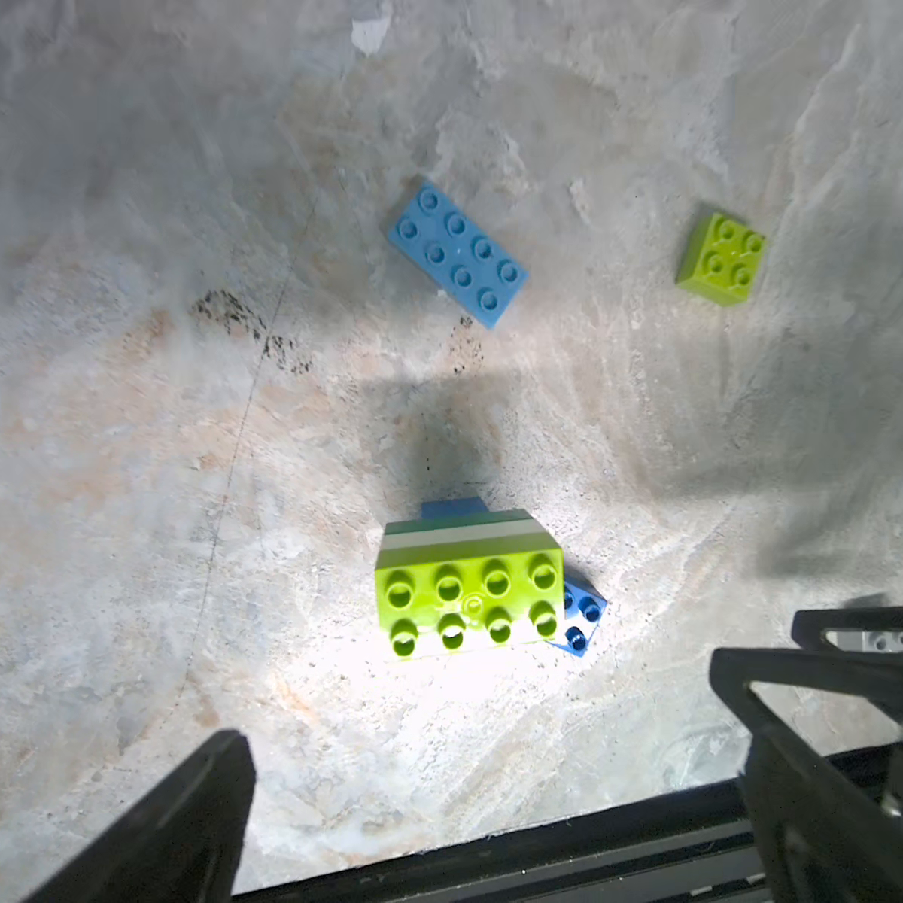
open gripper how much for the light blue brick @ (443, 242), in cm? Answer: About 3.2 centimetres.
Need depth of the light blue brick @ (443, 242) from the camera. Give it in cm. Answer: The light blue brick @ (443, 242) sits about 24.2 centimetres away.
What's the real length of the light blue brick @ (443, 242), longest dimension, in cm? Answer: around 6.4 centimetres
